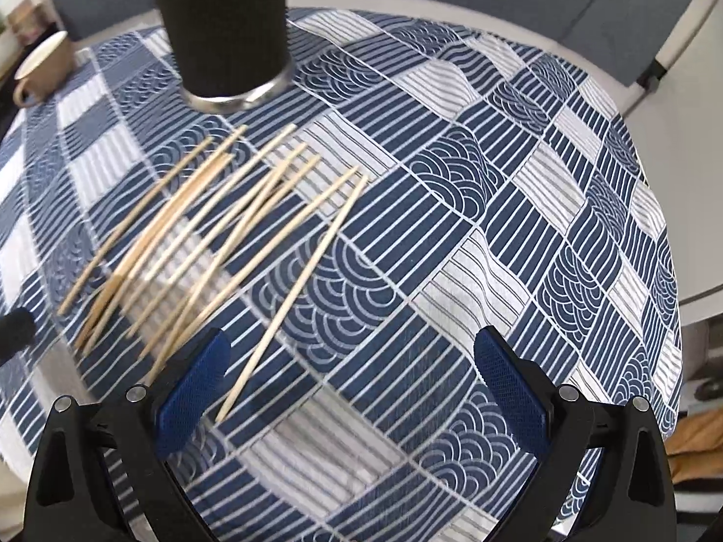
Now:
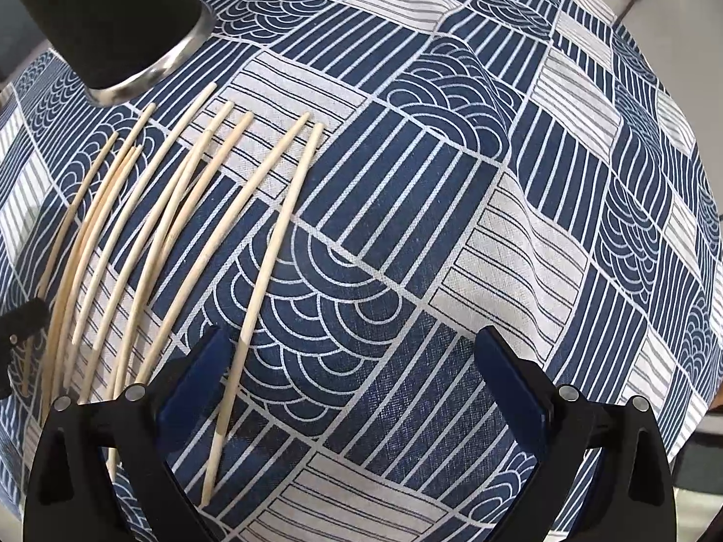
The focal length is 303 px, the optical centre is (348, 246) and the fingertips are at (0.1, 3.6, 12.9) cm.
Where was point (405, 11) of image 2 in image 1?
[437, 98]
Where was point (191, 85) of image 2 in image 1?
[276, 120]
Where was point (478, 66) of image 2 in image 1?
[477, 152]
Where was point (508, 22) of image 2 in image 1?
[513, 117]
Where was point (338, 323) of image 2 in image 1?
[354, 300]
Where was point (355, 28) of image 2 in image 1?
[398, 106]
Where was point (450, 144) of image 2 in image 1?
[444, 204]
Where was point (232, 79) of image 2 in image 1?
[307, 126]
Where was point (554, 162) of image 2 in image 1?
[518, 228]
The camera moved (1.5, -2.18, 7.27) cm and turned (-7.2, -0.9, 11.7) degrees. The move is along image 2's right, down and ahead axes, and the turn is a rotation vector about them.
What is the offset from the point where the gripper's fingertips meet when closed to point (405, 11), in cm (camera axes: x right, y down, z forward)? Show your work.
In image 1: (437, 98)
Lens distortion: too large to triangulate
Estimated depth ≈ 16.3 cm
Right of the camera ≈ 4.1 cm
Down from the camera ≈ -16.6 cm
Offset = (right, down, depth) - fingertips = (4.1, -16.6, 16.3) - (0.1, 3.6, 12.9) = (4.0, -20.2, 3.4) cm
Between the fingers? no
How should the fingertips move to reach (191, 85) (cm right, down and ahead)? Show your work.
In image 1: (276, 120)
Lens distortion: too large to triangulate
Estimated depth ≈ 14.4 cm
Right of the camera ≈ -9.3 cm
Down from the camera ≈ -9.6 cm
Offset = (right, down, depth) - fingertips = (-9.3, -9.6, 14.4) - (0.1, 3.6, 12.9) = (-9.4, -13.2, 1.5) cm
Between the fingers? no
